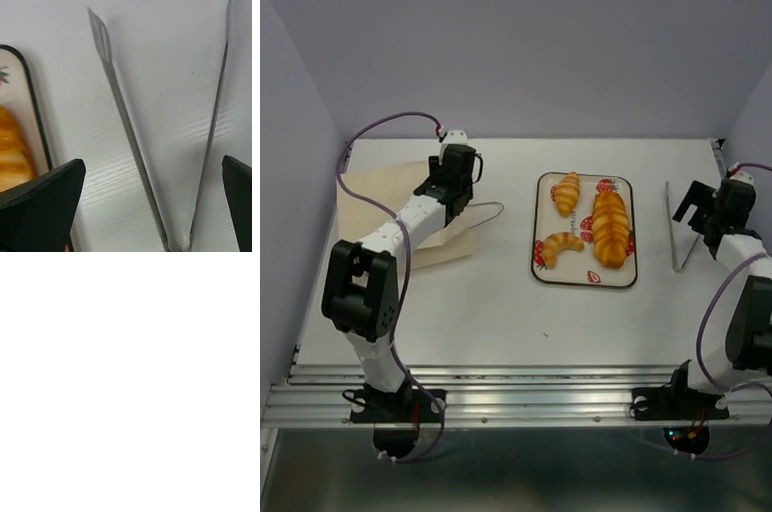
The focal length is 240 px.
The depth of the tray located at (8, 82) is 287 mm.
To bring the tool in line with the tray located at (8, 82), nudge it left.
